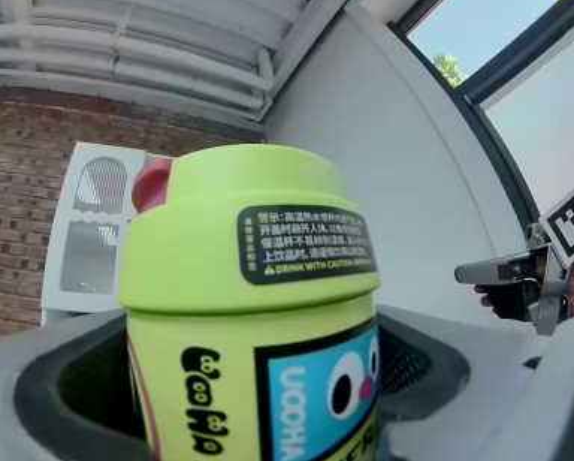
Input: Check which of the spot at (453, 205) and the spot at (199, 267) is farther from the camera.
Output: the spot at (453, 205)
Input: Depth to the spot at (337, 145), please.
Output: The depth is 113.7 cm.
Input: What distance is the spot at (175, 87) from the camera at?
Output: Looks like 114.7 cm.
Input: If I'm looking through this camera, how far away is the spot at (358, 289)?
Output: It's roughly 8.0 cm from the lens.
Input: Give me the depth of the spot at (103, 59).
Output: 79.2 cm from the camera.
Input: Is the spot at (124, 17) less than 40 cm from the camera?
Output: No
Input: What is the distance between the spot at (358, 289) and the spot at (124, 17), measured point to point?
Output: Roughly 160.0 cm.
